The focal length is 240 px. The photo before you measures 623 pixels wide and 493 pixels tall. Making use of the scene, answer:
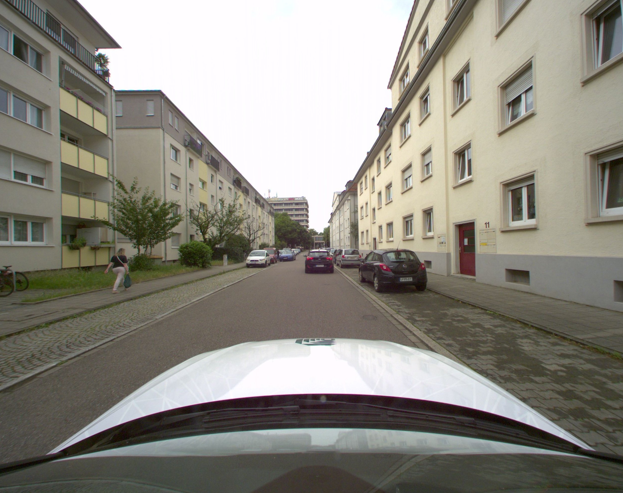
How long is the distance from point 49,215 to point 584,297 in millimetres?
20452

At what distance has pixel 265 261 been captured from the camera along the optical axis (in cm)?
2094

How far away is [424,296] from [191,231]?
25299 mm

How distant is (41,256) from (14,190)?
120 inches

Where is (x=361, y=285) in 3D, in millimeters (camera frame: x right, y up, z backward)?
(2122, -1606, -10216)

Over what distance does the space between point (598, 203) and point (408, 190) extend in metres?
10.1

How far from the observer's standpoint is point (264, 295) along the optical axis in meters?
8.06

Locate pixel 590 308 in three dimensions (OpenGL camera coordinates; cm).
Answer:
(588, -129, -511)

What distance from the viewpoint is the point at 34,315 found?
5.95m

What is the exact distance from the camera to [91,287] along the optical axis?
9.29 m

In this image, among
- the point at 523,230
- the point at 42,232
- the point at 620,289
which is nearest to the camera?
the point at 620,289

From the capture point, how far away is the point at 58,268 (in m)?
12.5

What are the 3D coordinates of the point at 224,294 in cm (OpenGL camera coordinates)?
(-314, -171, -876)

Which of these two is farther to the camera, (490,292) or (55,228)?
(55,228)

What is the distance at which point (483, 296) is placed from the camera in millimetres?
6712

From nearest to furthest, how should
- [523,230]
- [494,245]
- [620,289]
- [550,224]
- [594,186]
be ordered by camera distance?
[620,289] → [594,186] → [550,224] → [523,230] → [494,245]

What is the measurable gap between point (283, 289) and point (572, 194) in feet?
27.7

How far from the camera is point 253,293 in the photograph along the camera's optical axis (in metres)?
8.75

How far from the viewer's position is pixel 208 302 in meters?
7.64

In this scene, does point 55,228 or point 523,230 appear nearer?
point 523,230

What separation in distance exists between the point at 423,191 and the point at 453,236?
11.7 ft

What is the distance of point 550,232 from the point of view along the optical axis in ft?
20.2

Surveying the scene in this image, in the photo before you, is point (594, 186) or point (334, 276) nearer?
point (594, 186)
